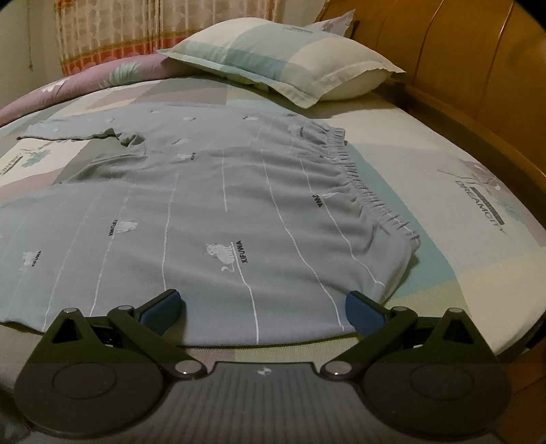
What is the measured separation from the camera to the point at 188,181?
9.17 inches

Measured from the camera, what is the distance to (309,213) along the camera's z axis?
0.202m

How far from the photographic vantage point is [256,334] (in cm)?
13.2

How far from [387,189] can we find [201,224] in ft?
0.635

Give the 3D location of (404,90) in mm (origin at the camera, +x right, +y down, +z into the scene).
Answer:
(402, -421, 573)

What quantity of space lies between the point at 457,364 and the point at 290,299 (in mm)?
111

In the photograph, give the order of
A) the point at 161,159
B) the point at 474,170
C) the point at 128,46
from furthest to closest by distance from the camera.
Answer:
the point at 128,46 > the point at 474,170 > the point at 161,159

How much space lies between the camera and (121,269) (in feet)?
0.523

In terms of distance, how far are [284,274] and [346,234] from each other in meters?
0.059

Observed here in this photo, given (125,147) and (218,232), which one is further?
(125,147)

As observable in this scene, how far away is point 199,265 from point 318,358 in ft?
0.316

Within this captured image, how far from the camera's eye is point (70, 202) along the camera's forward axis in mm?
212

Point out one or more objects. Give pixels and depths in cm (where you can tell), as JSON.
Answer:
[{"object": "checked pillow", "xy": [280, 58], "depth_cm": 44.3}, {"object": "bed sheet", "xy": [444, 191], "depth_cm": 25.5}, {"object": "gathered waistband", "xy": [362, 191], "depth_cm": 21.9}, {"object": "wooden headboard", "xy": [461, 68]}, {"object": "purple quilt", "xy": [85, 82], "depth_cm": 67.9}]

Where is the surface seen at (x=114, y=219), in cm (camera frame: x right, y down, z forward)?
(-13.4, -1.4, 19.5)

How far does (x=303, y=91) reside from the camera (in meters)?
0.409

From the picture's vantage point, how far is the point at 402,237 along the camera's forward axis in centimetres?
16.4

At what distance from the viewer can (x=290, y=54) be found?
0.432 metres

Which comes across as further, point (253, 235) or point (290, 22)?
point (290, 22)
